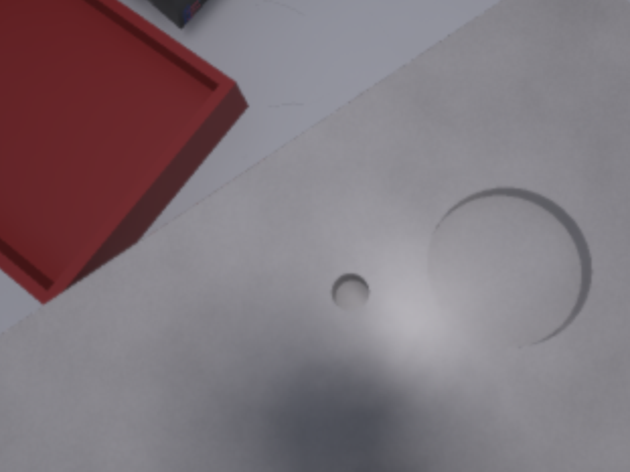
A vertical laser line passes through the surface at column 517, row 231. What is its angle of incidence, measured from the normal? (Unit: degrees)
0
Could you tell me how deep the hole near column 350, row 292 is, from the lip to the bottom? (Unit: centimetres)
1.1
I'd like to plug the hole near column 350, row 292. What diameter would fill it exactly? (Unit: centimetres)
0.9
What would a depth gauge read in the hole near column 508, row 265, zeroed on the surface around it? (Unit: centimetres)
0.6
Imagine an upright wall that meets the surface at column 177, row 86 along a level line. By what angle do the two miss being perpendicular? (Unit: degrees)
0
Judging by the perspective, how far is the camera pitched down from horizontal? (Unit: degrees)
75
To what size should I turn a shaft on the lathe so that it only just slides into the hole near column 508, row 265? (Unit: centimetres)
3.8
